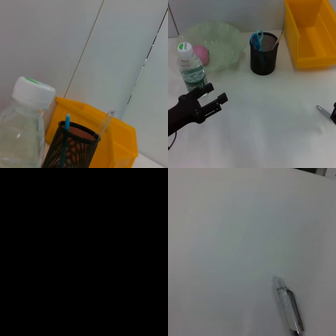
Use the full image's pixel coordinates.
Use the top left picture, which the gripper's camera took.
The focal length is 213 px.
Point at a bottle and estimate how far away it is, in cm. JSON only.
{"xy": [20, 133], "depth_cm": 16.3}
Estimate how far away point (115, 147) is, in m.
0.573
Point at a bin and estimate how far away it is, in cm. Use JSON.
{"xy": [121, 147], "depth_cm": 56.6}
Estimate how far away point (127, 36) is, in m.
0.743
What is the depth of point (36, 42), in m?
0.452
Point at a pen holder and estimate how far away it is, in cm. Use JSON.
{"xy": [74, 148], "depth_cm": 34.8}
